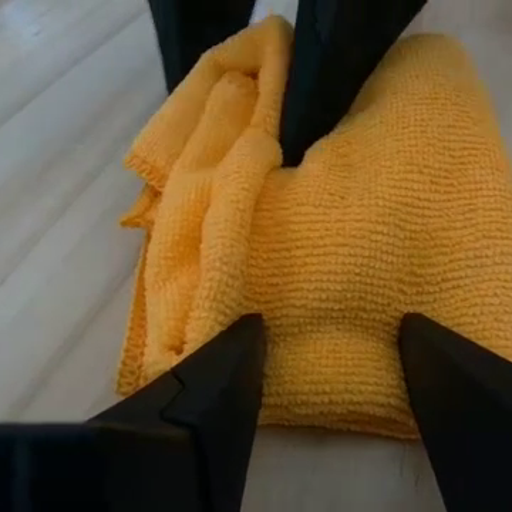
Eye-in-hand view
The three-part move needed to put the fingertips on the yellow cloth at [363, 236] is 0.4 cm to the right, 2.4 cm up and 0.4 cm forward.
